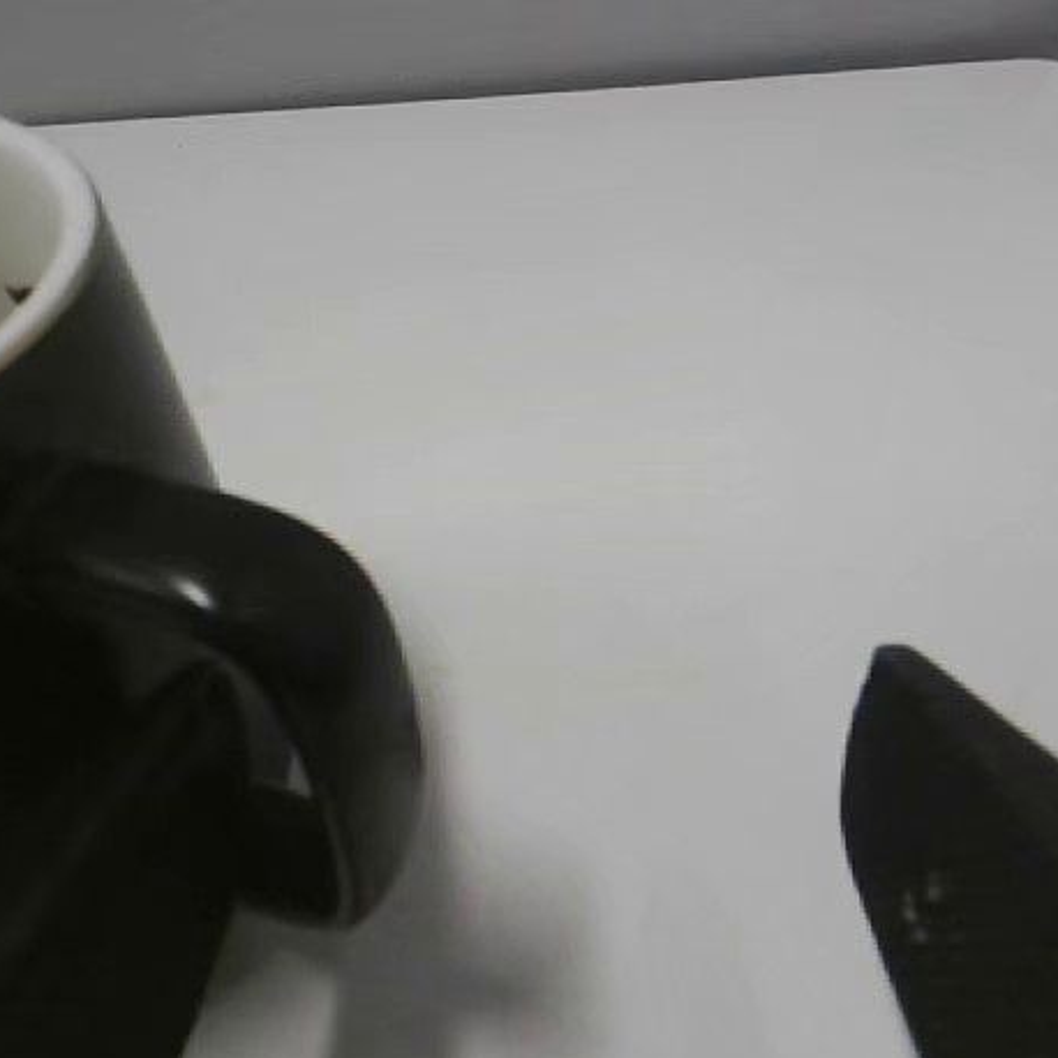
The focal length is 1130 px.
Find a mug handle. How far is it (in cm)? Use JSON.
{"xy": [206, 567], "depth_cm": 9.0}
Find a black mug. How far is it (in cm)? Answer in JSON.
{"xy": [42, 583], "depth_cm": 9.3}
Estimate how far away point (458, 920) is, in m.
0.14
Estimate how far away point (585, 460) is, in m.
0.21
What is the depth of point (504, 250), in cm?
26.5
